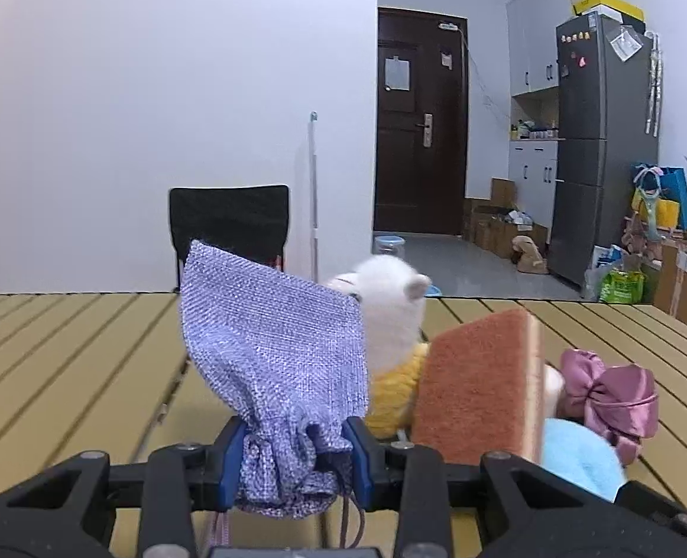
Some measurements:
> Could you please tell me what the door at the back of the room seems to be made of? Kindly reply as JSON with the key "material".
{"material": "wood"}
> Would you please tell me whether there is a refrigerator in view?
Yes, there is.
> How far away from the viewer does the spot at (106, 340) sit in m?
Around 0.42 m.
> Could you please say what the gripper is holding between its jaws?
A bluish-purple woven fabric pouch
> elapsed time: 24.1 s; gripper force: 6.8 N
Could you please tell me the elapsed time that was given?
24.1 s
